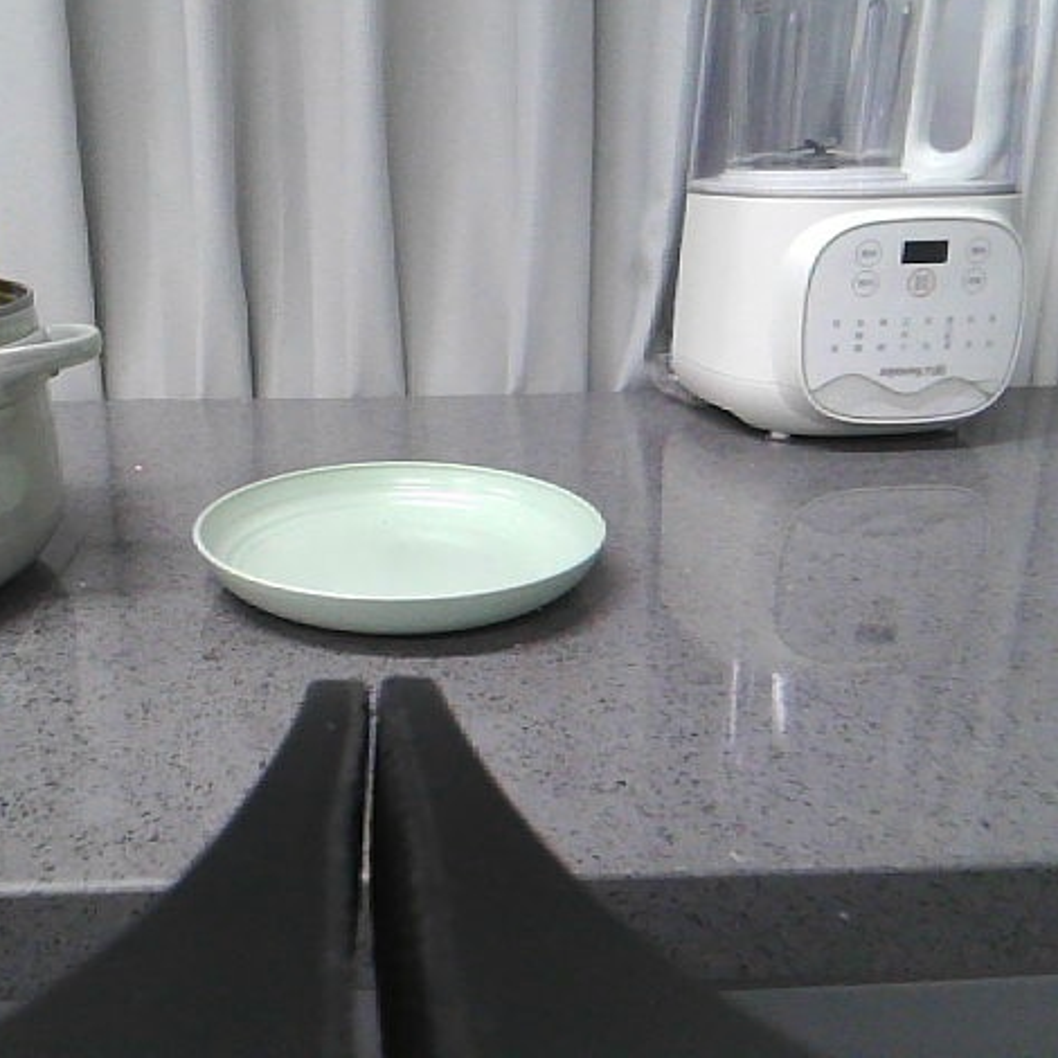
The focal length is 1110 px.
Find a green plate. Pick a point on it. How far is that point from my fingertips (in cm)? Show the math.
Where the fingertips would meet: at (373, 761), depth ≈ 12.0 cm
Green plate: at (372, 545), depth ≈ 57.1 cm
Ahead = object depth - fingertip depth = 57.1 - 12.0 = 45.1 cm
Right of the fingertips ≈ 0.0 cm
Down from the fingertips ≈ 0.2 cm
Straight-line distance = √(ahead² + right² + down²) = √(45.1² + 0.0² + 0.2²) = 45.1 cm
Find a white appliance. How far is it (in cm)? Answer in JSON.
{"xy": [854, 269], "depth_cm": 70.6}
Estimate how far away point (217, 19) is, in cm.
83.9
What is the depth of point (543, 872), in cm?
8.0
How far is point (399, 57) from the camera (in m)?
0.854
